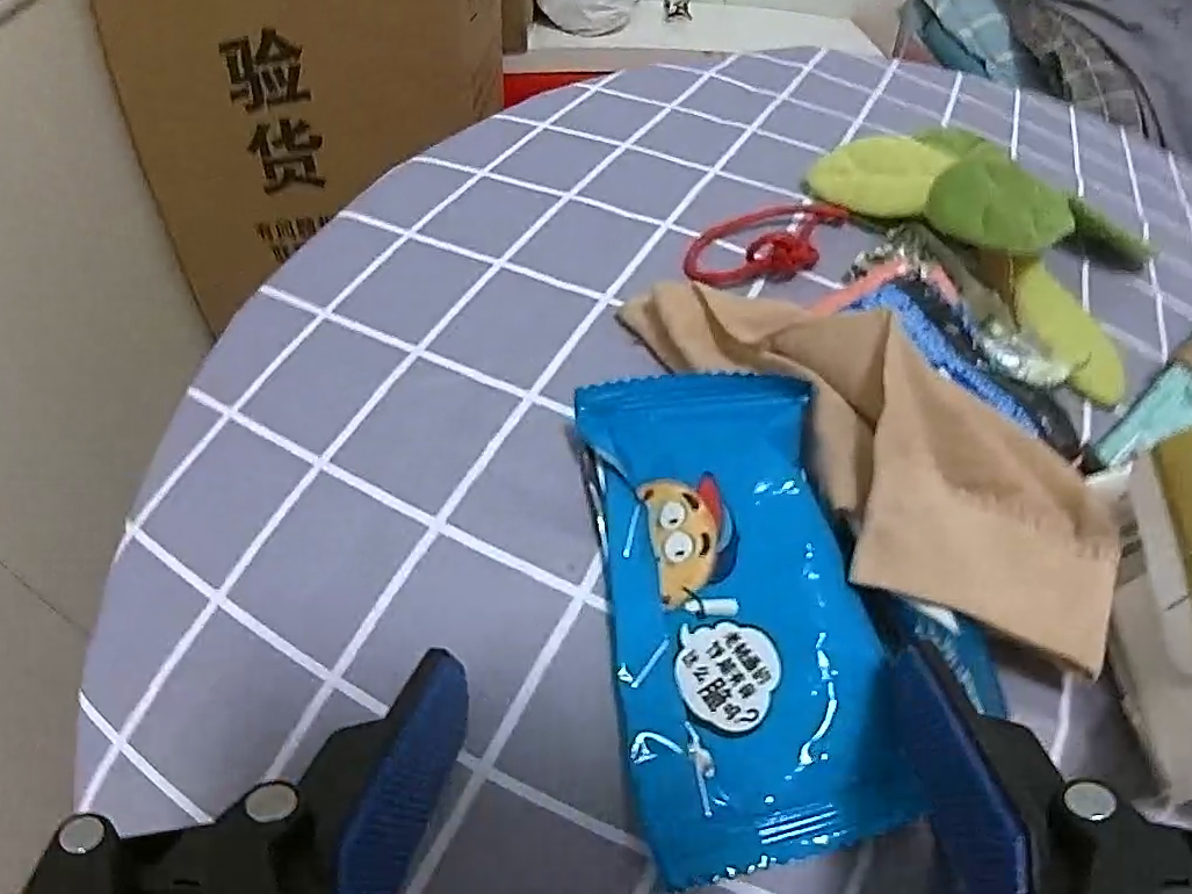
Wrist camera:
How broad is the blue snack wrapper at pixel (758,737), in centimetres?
Somewhere near 4.4 centimetres.

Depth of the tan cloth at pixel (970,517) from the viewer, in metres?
It's 0.126 metres away.

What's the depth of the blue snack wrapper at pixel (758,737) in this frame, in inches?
It's 4.5 inches away.

